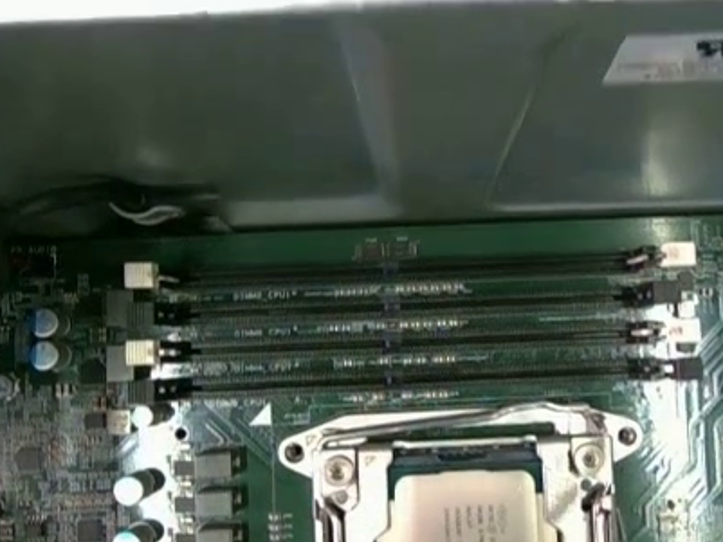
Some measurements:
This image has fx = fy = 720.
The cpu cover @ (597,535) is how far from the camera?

approximately 19 cm

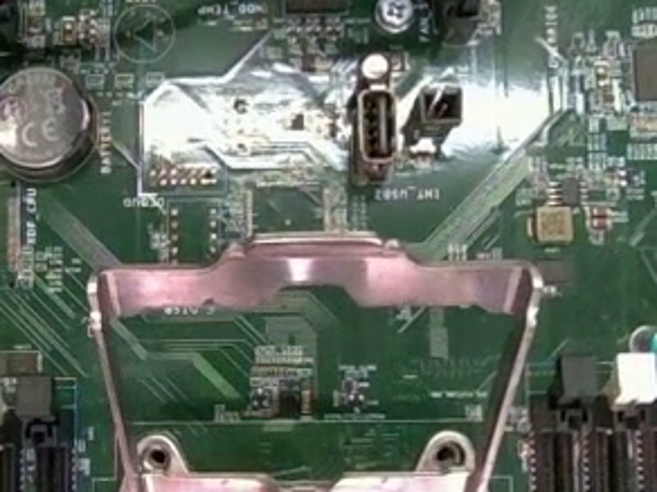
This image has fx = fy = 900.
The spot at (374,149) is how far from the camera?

approximately 17 cm

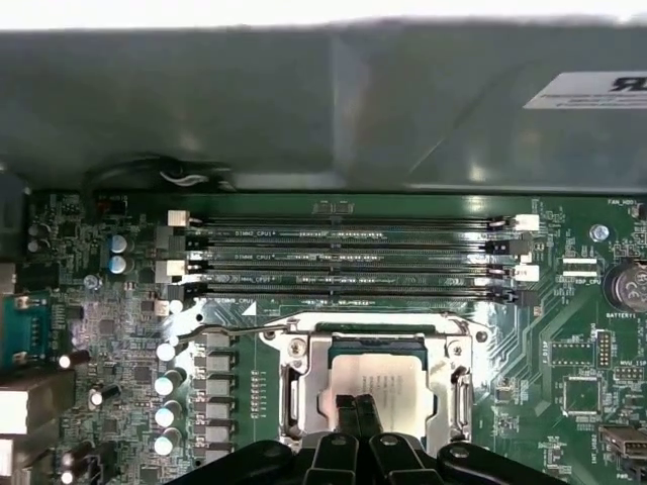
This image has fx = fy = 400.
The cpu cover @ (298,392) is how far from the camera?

approximately 17 cm

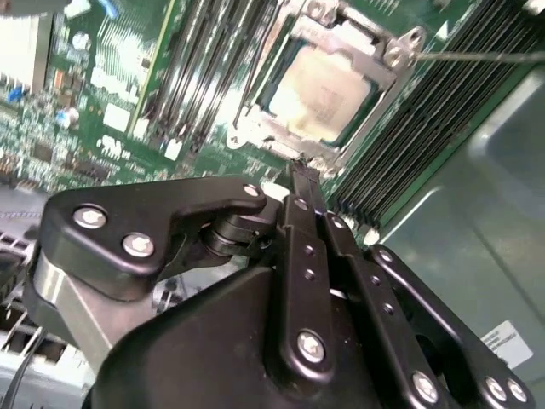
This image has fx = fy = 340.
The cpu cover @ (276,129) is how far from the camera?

approximately 19 cm

